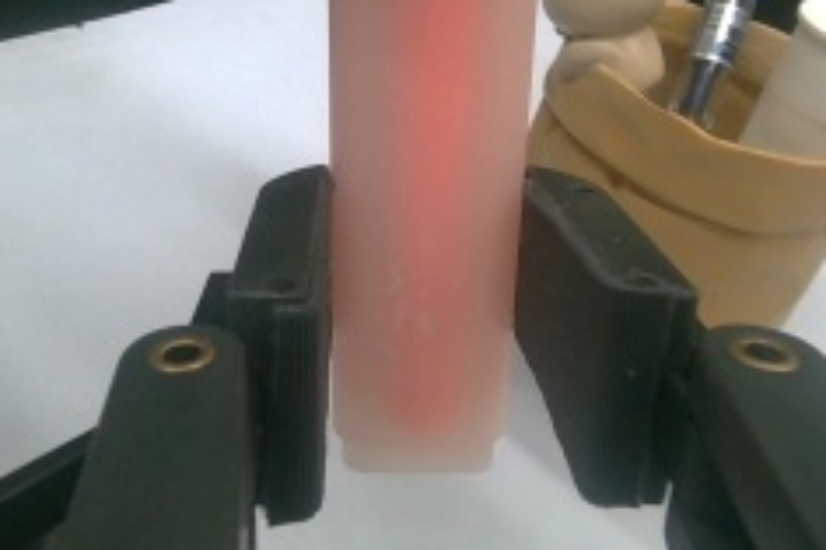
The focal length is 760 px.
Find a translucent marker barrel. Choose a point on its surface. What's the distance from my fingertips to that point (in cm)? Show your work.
Where the fingertips would meet: at (403, 226), depth: about 11.2 cm
Translucent marker barrel: at (418, 197), depth: about 8.5 cm
Forward = object depth - fingertip depth = 8.5 - 11.2 = -2.7 cm
Right of the fingertips: about 0.0 cm
Down from the fingertips: about -0.5 cm
Straight-line distance = sqrt(forward^2 + right^2 + down^2) = sqrt((-2.7)^2 + 0.0^2 + (-0.5)^2) = 2.7 cm
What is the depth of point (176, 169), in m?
0.256
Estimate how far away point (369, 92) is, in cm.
8.4
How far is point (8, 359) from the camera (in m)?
0.186
